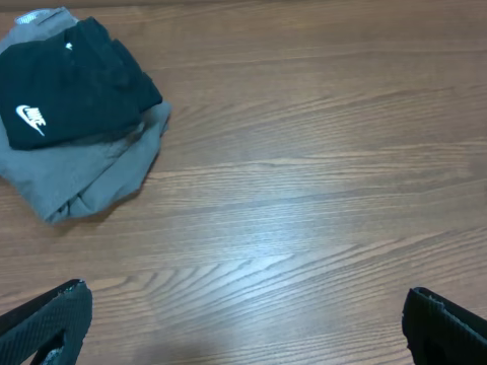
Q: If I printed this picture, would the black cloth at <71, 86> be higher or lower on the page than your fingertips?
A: Higher.
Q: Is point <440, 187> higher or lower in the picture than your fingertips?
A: Higher.
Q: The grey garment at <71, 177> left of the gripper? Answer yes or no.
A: Yes.
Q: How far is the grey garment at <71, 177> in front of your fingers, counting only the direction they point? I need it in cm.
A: 32.3 centimeters.
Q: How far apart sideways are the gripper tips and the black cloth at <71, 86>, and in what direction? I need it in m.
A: Left 0.238 meters.
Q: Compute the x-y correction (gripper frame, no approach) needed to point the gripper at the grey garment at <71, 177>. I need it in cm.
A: Left 23.7 centimeters, down 11.3 centimeters.
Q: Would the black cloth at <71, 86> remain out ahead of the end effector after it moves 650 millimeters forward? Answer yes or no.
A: No.
